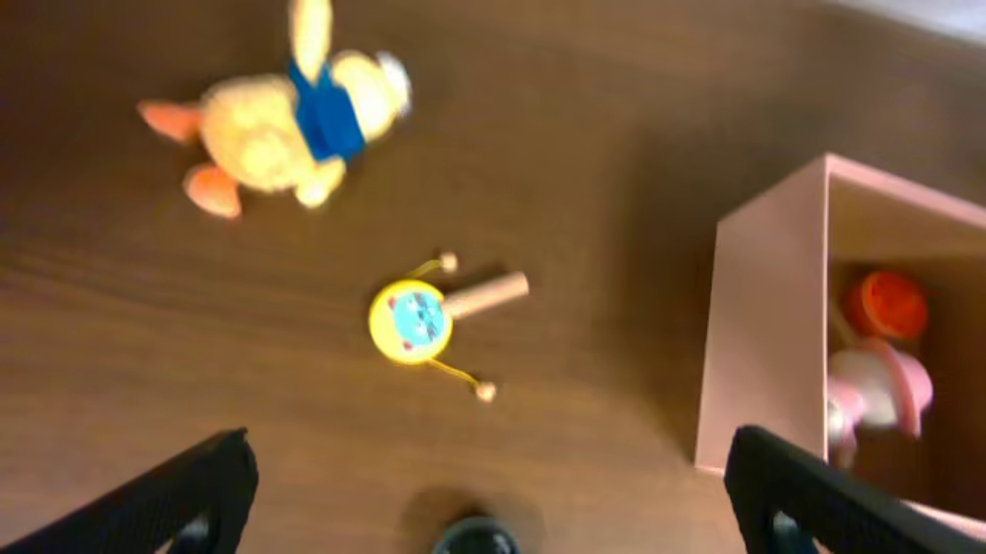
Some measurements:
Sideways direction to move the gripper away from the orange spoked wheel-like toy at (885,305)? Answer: left
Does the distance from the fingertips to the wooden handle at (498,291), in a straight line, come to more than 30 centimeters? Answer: nope
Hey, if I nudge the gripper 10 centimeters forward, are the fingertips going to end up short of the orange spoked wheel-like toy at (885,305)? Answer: yep
